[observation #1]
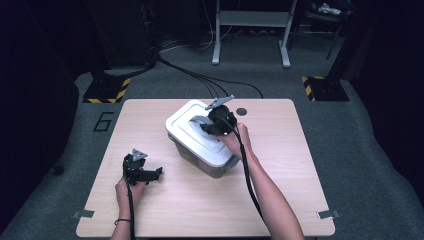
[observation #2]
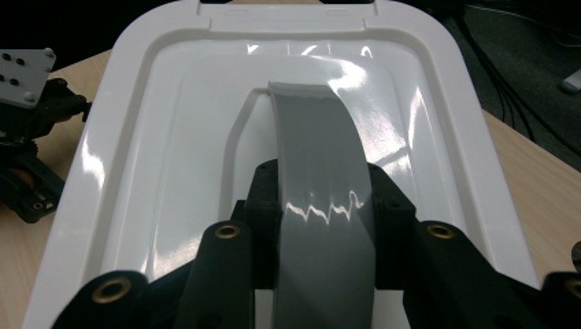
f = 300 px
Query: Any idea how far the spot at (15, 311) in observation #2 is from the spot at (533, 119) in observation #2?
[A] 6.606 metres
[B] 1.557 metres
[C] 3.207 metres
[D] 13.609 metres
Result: B
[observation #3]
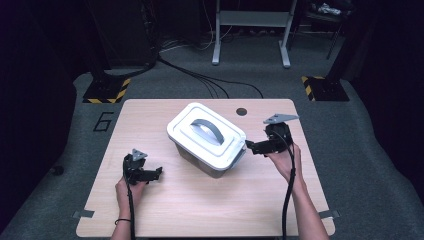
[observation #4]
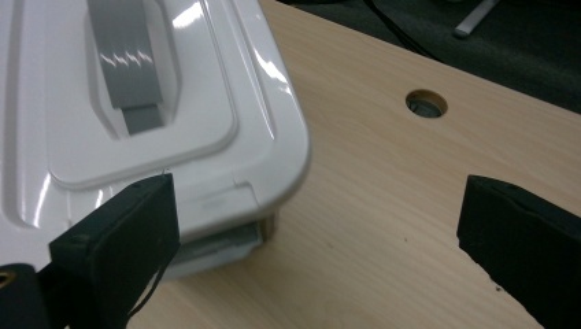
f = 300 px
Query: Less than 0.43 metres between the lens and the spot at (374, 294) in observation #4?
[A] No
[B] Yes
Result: B
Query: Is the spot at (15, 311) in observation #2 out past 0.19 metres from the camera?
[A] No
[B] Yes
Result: B
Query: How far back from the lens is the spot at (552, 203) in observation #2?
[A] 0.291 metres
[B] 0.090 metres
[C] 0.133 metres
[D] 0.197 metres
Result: A
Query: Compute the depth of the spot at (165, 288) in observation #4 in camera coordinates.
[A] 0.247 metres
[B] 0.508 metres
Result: A
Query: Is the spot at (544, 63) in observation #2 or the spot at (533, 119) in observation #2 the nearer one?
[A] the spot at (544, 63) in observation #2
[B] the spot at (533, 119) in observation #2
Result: B
